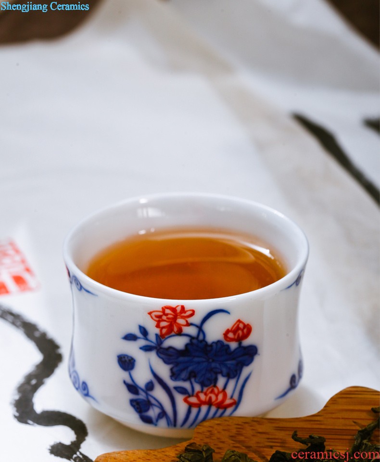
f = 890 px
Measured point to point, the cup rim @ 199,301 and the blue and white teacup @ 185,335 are 1.0 cm apart.
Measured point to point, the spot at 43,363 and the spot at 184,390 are 7.2 cm apart.
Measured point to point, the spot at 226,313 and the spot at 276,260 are 4.3 cm apart.
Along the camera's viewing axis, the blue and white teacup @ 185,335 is 22.6 cm out.
